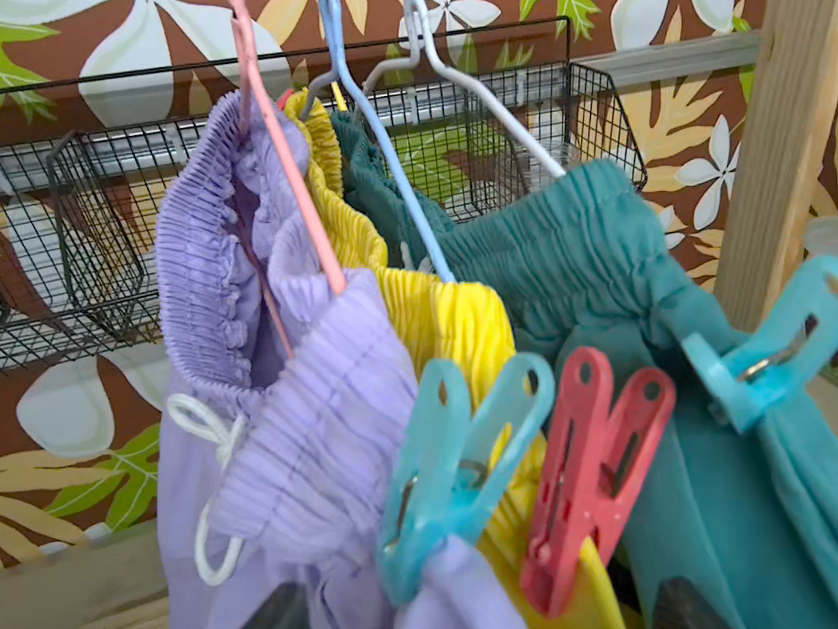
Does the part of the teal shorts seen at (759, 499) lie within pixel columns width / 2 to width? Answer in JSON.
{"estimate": "yes"}
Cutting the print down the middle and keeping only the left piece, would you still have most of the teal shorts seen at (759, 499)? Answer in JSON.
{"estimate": "no"}
